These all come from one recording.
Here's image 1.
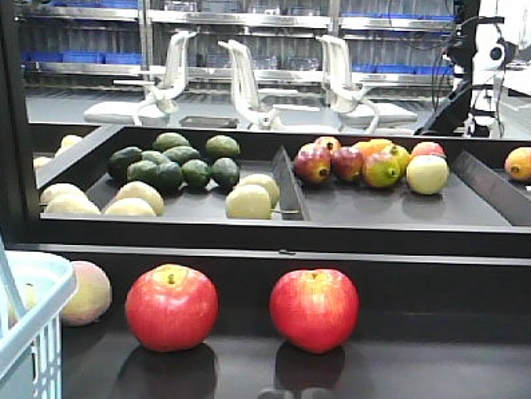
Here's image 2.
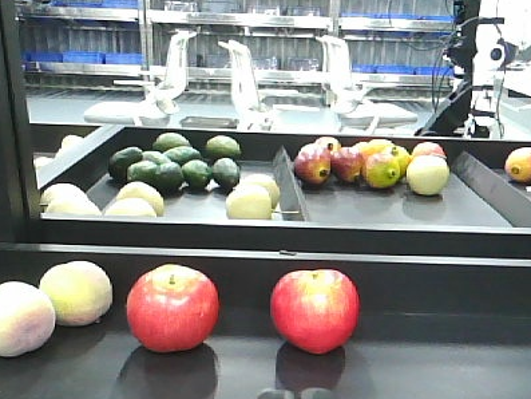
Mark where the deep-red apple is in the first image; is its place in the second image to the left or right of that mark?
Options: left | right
left
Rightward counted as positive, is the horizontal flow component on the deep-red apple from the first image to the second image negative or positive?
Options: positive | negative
negative
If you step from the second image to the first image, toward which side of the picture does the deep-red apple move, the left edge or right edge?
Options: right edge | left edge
right edge
